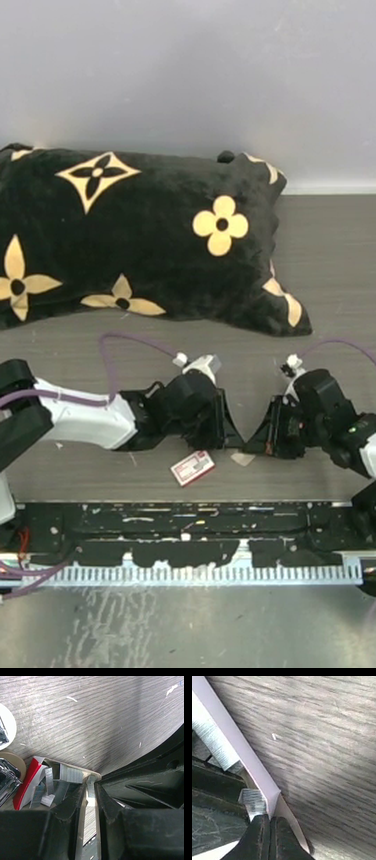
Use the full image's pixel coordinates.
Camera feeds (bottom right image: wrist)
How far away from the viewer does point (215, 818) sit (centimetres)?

Looks like 13.1cm.

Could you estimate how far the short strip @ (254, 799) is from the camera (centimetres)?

Maybe 14.3cm.

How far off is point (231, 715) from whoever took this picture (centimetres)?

14.6cm.

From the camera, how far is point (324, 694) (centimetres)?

11.4cm.

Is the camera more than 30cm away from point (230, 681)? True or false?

False.

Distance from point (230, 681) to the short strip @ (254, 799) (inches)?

roughly 1.8in

